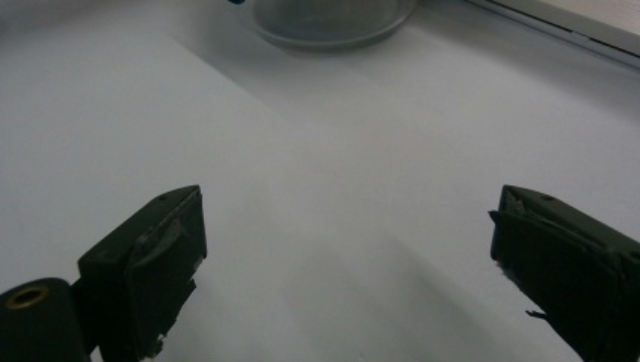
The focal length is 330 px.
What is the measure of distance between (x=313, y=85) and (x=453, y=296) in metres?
0.132

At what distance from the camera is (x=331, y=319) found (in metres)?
0.121

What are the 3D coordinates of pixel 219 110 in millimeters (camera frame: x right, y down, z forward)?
(-56, -39, 184)

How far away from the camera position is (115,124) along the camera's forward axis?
0.182 metres

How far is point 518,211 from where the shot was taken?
0.082m

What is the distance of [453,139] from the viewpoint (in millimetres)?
164

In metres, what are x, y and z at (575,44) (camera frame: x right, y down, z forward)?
(0.154, -0.082, 0.195)

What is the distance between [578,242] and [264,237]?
0.352ft

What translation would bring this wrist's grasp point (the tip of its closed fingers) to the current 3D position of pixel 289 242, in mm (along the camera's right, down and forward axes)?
(-22, 19, 27)

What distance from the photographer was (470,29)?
0.212 meters

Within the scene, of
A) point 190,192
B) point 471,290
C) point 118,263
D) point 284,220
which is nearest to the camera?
point 118,263

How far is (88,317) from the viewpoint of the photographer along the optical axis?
5.8 cm

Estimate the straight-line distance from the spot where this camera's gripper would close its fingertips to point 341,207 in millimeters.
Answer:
35

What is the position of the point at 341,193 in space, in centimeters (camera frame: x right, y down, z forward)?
(1.0, 0.6, 15.0)

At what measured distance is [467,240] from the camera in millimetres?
135

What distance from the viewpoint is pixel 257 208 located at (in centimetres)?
14.8

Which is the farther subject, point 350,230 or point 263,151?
point 263,151

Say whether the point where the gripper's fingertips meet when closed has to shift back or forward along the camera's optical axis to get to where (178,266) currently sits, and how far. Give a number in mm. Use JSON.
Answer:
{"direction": "back", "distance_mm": 38}

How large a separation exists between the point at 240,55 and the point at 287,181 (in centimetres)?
10.4

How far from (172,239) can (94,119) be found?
0.156m

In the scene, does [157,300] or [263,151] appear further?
[263,151]

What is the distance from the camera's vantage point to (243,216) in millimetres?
147

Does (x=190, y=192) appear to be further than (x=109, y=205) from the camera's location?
No

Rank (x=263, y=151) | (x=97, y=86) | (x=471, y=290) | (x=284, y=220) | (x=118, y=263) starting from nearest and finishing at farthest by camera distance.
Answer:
(x=118, y=263)
(x=471, y=290)
(x=284, y=220)
(x=263, y=151)
(x=97, y=86)

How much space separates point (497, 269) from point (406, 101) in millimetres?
96

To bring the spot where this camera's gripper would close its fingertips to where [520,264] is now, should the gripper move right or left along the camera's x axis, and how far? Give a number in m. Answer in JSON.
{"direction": "right", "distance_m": 0.041}

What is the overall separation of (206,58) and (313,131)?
0.096 m
